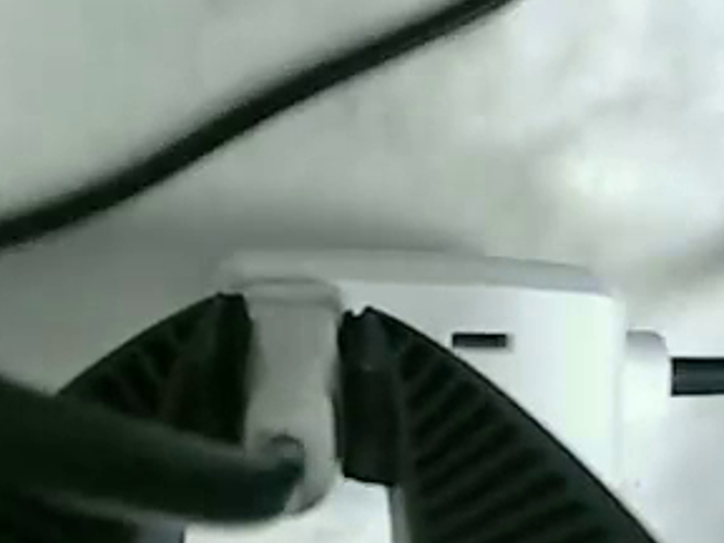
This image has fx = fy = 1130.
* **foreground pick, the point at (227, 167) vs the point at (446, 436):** the point at (446, 436)
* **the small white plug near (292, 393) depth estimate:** 5 inches
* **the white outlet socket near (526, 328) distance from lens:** 6 inches
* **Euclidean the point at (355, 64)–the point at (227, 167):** 1 inch
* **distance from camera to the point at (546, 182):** 6 inches
